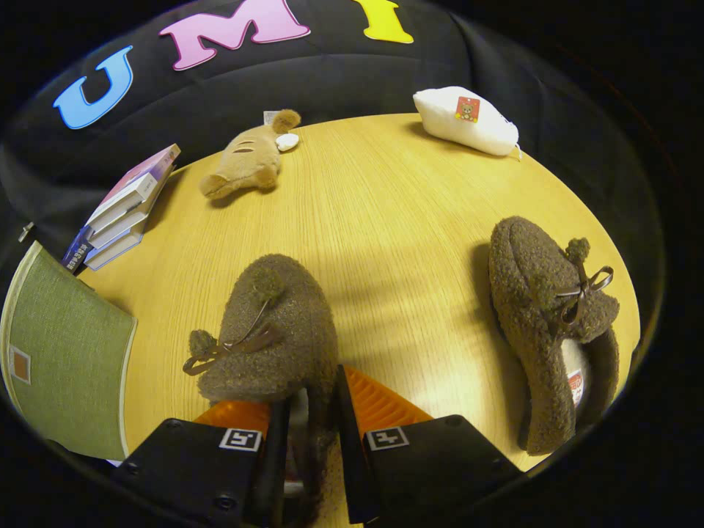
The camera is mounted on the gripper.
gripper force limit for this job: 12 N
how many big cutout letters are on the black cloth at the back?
there are three letters.
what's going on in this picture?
a gripper with orange fingers is at a fuzzy brown slipper on a wooden table, with another slipper, a tan plush toy, a white pouch, some books and a green fabric item around it.
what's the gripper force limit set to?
the gripper force limit is 12 N.
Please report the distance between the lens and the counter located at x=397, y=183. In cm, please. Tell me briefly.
Around 29.1 cm.
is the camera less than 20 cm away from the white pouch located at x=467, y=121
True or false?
false
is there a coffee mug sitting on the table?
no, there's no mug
